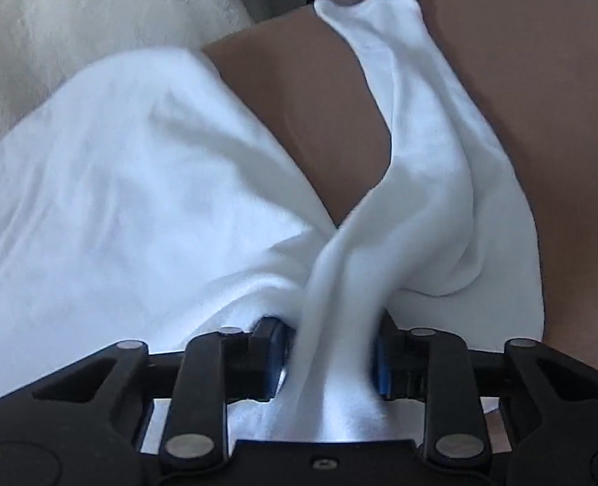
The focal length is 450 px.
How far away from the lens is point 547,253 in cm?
18.8

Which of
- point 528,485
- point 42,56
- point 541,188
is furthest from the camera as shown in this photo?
point 42,56

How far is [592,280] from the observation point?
0.565ft

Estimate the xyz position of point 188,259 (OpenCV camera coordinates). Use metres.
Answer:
(-0.061, 0.010, 0.246)

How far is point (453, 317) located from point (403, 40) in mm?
222

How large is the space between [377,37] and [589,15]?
0.182 metres

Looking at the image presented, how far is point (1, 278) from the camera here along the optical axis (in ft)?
0.995

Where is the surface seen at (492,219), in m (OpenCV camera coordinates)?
(0.086, -0.009, 0.191)

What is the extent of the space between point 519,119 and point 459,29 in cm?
12.0

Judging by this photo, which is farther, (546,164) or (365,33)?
(365,33)

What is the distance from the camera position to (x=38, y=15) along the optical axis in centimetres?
54.7

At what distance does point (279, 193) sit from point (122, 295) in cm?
10.8

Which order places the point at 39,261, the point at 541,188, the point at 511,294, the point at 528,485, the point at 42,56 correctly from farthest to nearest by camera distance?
the point at 42,56, the point at 39,261, the point at 541,188, the point at 511,294, the point at 528,485

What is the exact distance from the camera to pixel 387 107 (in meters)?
0.266

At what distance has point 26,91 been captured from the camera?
0.597 metres

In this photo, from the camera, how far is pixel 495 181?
206mm

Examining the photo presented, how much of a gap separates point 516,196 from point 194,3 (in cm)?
57.1

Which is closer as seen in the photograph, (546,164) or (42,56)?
(546,164)

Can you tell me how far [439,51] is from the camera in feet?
0.942

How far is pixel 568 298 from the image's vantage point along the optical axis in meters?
0.172

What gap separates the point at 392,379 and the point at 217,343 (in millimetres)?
38

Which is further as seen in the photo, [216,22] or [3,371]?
[216,22]

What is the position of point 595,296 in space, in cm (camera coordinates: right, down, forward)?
(12.8, 2.6, 16.7)
